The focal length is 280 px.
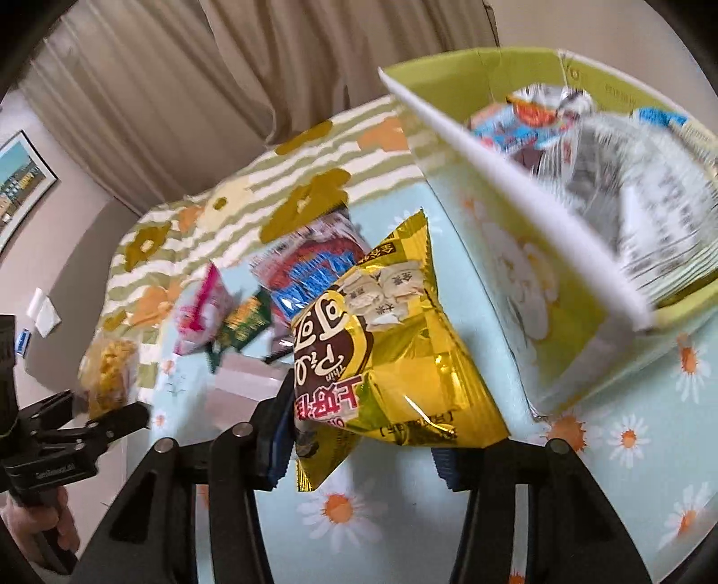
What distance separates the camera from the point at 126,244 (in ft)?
3.049

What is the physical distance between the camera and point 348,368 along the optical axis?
7.9 centimetres

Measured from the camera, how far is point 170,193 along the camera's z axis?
1205 millimetres

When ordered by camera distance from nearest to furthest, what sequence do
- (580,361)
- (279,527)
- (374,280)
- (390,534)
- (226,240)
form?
(580,361)
(374,280)
(390,534)
(279,527)
(226,240)

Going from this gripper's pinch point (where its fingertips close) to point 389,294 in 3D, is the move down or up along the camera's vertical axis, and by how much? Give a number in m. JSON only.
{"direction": "up", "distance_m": 0.041}

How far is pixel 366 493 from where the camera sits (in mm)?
138

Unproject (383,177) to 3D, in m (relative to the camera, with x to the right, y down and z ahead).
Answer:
(0.055, -0.299, 0.580)

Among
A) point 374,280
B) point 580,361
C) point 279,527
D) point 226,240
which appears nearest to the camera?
point 580,361

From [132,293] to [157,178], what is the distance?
81.3 centimetres

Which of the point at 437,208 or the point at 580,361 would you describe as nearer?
the point at 580,361

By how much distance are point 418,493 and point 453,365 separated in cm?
10.8

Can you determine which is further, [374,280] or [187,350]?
[187,350]

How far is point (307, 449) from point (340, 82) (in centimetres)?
137.1

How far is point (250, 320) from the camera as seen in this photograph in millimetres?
243

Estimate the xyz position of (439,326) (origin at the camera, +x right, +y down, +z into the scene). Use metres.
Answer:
(0.023, 0.005, 0.075)

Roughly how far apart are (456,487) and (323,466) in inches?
2.14

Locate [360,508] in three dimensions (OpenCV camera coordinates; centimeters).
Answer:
(0.1, 12.0, 13.4)

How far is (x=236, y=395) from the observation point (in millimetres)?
174

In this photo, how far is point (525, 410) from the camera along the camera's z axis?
0.128 m

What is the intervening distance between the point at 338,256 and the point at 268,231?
21.33 inches

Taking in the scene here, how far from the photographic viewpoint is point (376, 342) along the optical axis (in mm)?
80

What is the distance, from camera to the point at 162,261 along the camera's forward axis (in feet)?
2.734

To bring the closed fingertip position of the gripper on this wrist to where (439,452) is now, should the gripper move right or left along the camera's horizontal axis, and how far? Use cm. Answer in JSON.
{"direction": "right", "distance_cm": 2.5}

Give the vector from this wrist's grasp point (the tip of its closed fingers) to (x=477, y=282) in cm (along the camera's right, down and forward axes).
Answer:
(8.3, -5.5, 5.3)

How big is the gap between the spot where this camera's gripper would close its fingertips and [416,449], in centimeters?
5.7

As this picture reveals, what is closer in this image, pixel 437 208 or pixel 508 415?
pixel 508 415

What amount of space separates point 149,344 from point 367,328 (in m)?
0.777
